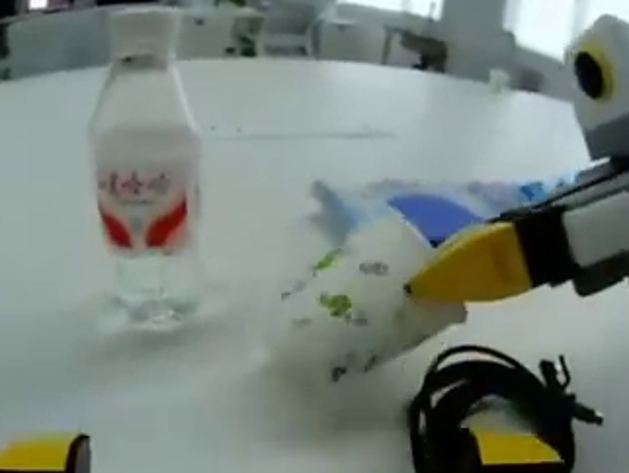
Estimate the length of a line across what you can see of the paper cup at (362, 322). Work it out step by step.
True span ~ 5.4 cm
Edge pixels: (326, 255), (383, 360)
Apparent span = sqrt((383 - 326)**2 + (360 - 255)**2) = 119 px
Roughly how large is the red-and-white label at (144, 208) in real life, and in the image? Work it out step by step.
True span ~ 4.6 cm
Edge pixels: (100, 212), (194, 204)
Apparent span = sqrt((194 - 100)**2 + (212 - 204)**2) = 94 px
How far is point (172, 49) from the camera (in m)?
0.163
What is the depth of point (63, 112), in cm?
58.7
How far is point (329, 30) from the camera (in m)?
2.949
